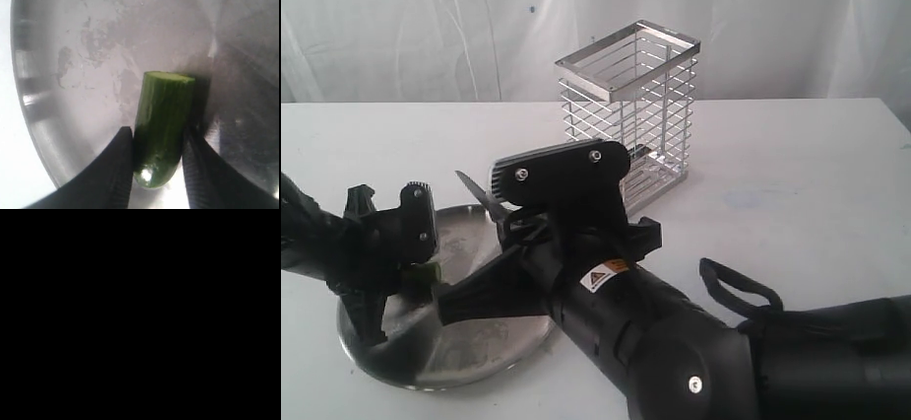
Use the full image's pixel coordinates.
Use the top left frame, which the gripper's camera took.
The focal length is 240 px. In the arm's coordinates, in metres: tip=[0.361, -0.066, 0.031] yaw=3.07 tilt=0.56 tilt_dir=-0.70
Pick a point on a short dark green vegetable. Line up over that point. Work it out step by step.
Short dark green vegetable: pixel (163, 127)
Spot straight below the gripper: (158, 144)
Error right in the picture: about 0.007 m
Error up in the picture: about 0.012 m
Picture right, in the arm's axes = (cos(yaw), sin(yaw)) = (cos(3.07), sin(3.07)) = (-0.997, 0.072)
Picture up, in the arm's axes = (-sin(yaw), cos(yaw)) = (-0.072, -0.997)
Move = error right * picture right + error up * picture up = 0.007 * (-0.997, 0.072) + 0.012 * (-0.072, -0.997) = (-0.008, -0.011) m
Target = tip + move = (0.361, -0.066) + (-0.008, -0.011) = (0.353, -0.077) m
Length of the move = sqrt((-0.008)^2 + (-0.011)^2) = 0.014 m
Lined up before the move (within 0.02 m)? 0.014 < 0.02, so yes
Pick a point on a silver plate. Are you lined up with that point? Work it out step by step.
Silver plate: pixel (87, 45)
Spot straight below the gripper: (158, 144)
Error right in the picture: about -0.056 m
Error up in the picture: about 0.051 m
Picture right, in the arm's axes = (cos(yaw), sin(yaw)) = (cos(3.07), sin(3.07)) = (-0.997, 0.072)
Picture up, in the arm's axes = (-sin(yaw), cos(yaw)) = (-0.072, -0.997)
Move = error right * picture right + error up * picture up = -0.056 * (-0.997, 0.072) + 0.051 * (-0.072, -0.997) = (0.052, -0.055) m
Target = tip + move = (0.361, -0.066) + (0.052, -0.055) = (0.413, -0.121) m
Length of the move = sqrt(0.052^2 + (-0.055)^2) = 0.076 m
Lined up (within 0.02 m)? 0.076 >= 0.02, so no
